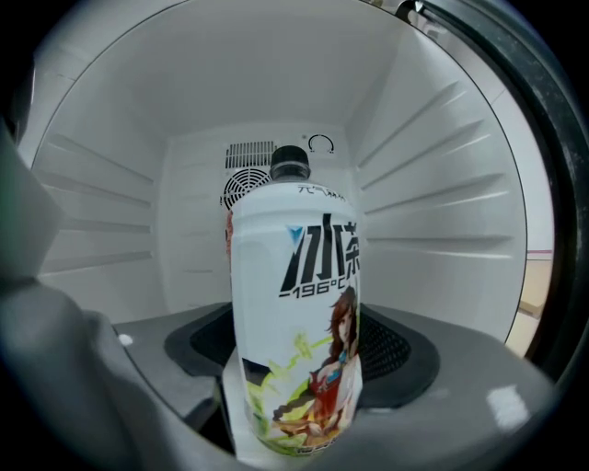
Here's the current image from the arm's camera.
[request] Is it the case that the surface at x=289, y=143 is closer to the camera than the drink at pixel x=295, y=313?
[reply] no
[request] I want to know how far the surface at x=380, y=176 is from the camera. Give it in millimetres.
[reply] 152 millimetres, roughly.
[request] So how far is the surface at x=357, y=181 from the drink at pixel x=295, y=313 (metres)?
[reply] Best guess: 0.212 metres.
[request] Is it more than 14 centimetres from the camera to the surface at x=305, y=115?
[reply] yes
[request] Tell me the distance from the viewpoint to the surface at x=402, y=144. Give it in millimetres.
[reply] That's 109 millimetres.
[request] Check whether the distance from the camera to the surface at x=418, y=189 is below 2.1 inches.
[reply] no
